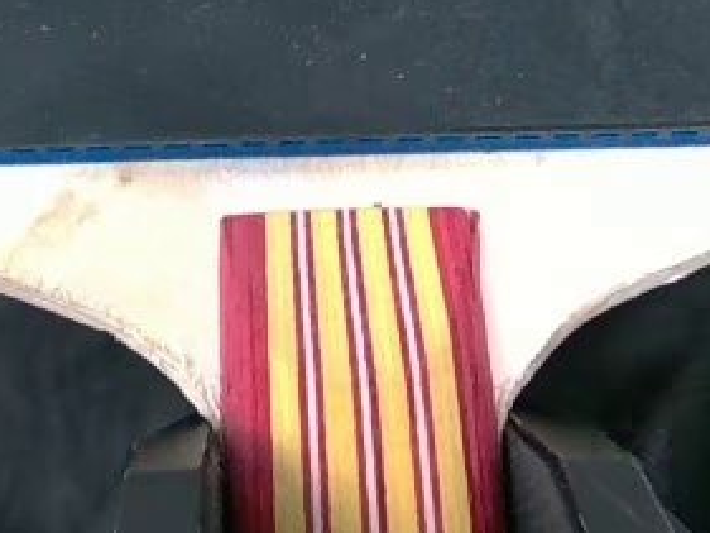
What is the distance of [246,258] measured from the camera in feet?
0.31

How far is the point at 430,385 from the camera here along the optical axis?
0.09 m

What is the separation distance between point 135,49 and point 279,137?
0.02 meters

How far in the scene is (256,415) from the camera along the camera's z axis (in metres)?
0.09

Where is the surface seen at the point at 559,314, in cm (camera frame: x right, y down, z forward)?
(1.9, 0.5, 9.7)

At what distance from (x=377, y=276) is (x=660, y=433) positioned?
47 millimetres

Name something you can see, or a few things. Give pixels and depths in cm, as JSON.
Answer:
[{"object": "table tennis paddle", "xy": [329, 23], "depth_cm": 10.9}]

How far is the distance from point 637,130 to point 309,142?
3.4 centimetres

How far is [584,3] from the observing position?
0.365 feet

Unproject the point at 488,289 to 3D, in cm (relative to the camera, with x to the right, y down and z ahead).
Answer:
(1.3, 0.2, 9.8)

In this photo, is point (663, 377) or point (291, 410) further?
point (663, 377)

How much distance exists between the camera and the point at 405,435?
0.280ft

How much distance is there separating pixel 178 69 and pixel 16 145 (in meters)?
0.02

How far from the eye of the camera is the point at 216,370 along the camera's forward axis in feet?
0.30

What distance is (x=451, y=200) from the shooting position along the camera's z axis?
0.10 meters

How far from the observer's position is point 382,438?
0.09m
